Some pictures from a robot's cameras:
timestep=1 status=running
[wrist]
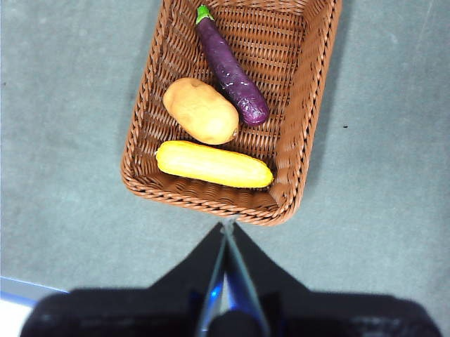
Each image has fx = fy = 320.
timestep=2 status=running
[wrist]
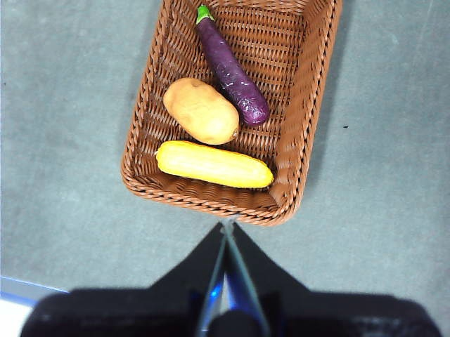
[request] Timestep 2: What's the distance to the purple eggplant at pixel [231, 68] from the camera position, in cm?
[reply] 34.8
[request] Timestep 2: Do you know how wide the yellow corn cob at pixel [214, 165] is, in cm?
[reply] 3.8
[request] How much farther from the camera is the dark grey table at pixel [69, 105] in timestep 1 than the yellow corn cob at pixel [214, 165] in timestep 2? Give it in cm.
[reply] 8.3
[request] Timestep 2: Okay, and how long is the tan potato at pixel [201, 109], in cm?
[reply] 9.0
